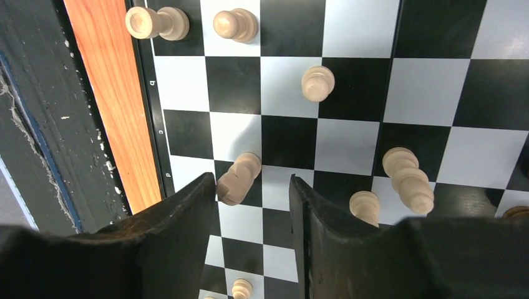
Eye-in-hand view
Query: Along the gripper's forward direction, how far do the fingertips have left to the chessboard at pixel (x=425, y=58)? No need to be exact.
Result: 3 cm
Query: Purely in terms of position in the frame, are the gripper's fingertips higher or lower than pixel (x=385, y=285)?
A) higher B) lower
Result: A) higher
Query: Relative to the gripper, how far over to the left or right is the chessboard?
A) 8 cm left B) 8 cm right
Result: B) 8 cm right
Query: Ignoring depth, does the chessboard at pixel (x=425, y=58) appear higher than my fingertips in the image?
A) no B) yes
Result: B) yes
